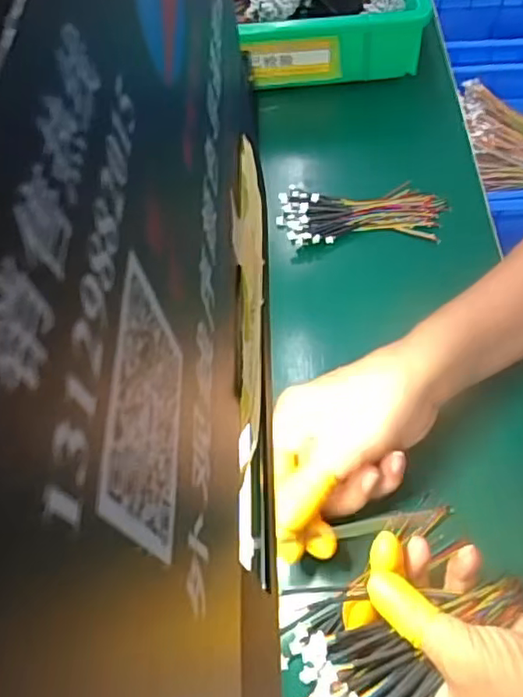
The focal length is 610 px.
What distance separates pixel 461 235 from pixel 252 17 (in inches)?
10.74

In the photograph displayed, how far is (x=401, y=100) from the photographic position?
53.4 centimetres

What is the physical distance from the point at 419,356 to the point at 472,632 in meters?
0.130

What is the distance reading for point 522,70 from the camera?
0.999 metres

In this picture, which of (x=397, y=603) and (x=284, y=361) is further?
(x=284, y=361)

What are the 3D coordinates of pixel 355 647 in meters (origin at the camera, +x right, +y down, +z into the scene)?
(0.046, 0.136, 0.300)

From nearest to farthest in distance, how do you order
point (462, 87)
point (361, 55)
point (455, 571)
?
point (455, 571) < point (361, 55) < point (462, 87)

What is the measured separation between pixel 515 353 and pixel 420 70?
1.025ft

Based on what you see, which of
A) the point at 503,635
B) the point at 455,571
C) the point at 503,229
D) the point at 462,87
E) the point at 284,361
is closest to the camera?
the point at 503,635

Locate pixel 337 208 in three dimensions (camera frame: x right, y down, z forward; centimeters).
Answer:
(6.1, -11.2, 46.8)

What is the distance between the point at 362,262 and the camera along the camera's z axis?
0.462 metres

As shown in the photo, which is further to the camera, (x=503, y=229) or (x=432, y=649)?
(x=503, y=229)

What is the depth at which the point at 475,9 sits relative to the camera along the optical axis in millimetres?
1086

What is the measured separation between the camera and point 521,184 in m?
0.909

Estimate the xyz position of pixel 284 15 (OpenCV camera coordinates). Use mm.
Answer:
(20, -302, 519)

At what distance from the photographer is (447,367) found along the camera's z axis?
13.06 inches

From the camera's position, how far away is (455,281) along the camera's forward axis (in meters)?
0.446

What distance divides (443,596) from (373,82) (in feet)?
1.451

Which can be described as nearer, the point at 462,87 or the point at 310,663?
the point at 310,663

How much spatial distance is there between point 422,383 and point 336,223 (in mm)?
179

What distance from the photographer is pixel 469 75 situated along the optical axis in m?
0.992

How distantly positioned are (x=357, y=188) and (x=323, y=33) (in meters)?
0.136

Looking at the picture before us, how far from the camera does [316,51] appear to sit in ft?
1.689
